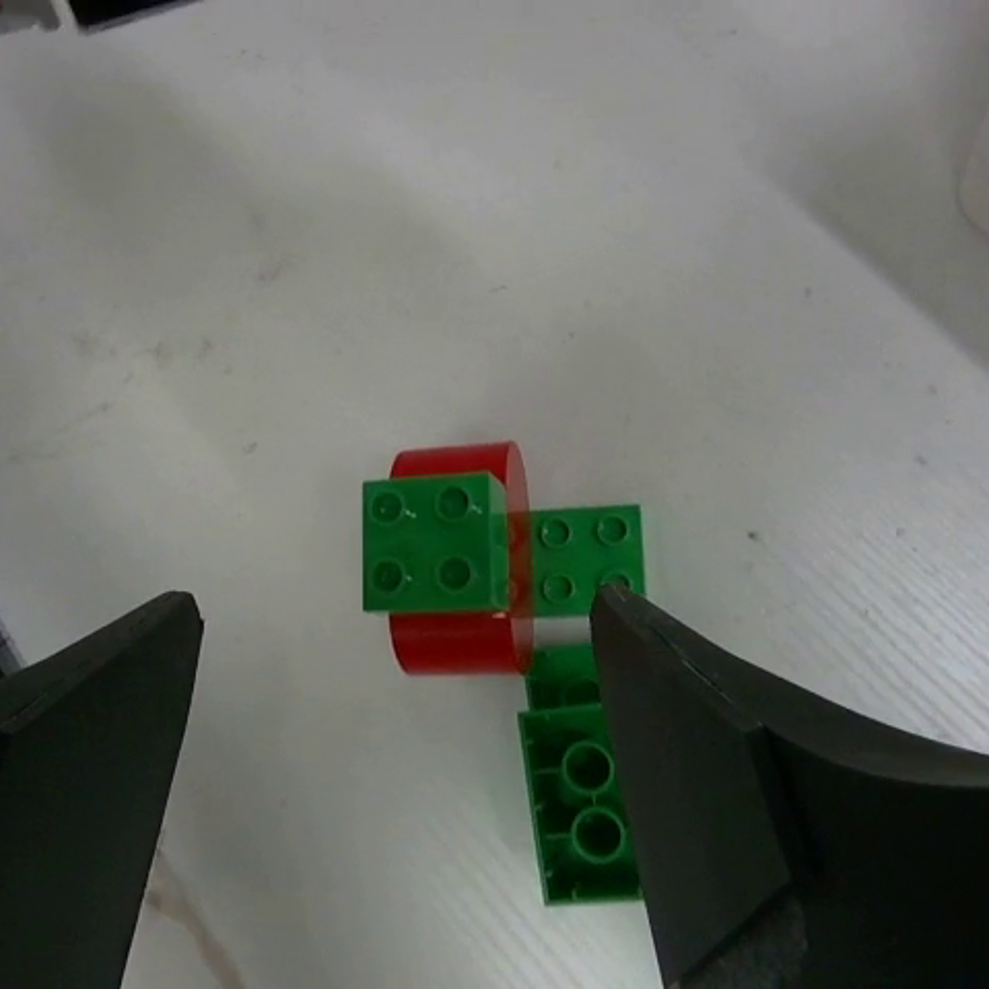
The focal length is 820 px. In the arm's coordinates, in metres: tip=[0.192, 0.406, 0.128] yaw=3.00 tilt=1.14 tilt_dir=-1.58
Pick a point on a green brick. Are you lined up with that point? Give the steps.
Green brick: at (433, 530)
Spot straight below the gripper: (466, 631)
Error right in the image ~ -0.002 m
Error up in the image ~ 0.021 m
Image right, in the arm's axes = (cos(yaw), sin(yaw)) = (cos(3.00), sin(3.00)) = (-0.990, 0.141)
Image up, in the arm's axes = (-sin(yaw), cos(yaw)) = (-0.141, -0.990)
Move = error right * image right + error up * image up = -0.002 * (-0.990, 0.141) + 0.021 * (-0.141, -0.990) = (-0.001, -0.021) m
Goal = tip + move = (0.192, 0.406) + (-0.001, -0.021) = (0.191, 0.385) m
Length of the move = sqrt((-0.001)**2 + (-0.021)**2) = 0.021 m
Lined up (within 0.02 m)? 0.021 >= 0.02, so no
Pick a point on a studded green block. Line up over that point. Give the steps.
Studded green block: at (580, 825)
Spot straight below the gripper: (466, 631)
Error right in the image ~ 0.023 m
Error up in the image ~ -0.048 m
Image right, in the arm's axes = (cos(yaw), sin(yaw)) = (cos(3.00), sin(3.00)) = (-0.990, 0.141)
Image up, in the arm's axes = (-sin(yaw), cos(yaw)) = (-0.141, -0.990)
Move = error right * image right + error up * image up = 0.023 * (-0.990, 0.141) + (-0.048) * (-0.141, -0.990) = (-0.016, 0.051) m
Goal = tip + move = (0.192, 0.406) + (-0.016, 0.051) = (0.176, 0.457) m
Length of the move = sqrt((-0.016)**2 + 0.051**2) = 0.053 m
Lined up already (within 0.02 m)? 0.053 >= 0.02, so no
